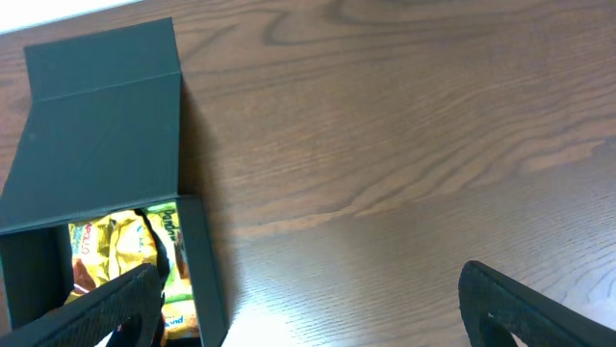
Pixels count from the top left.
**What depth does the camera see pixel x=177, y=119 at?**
15 inches

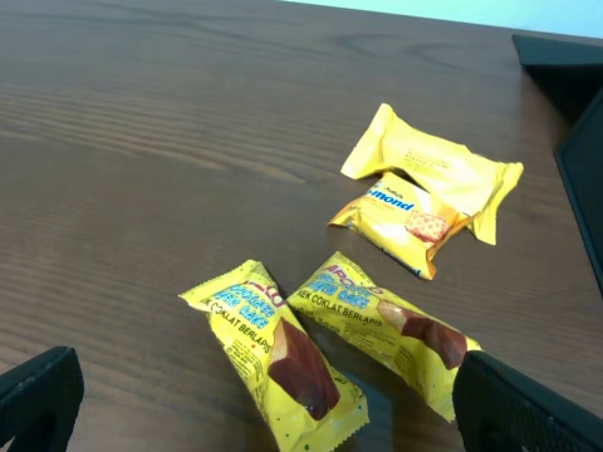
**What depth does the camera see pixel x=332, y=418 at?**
7 inches

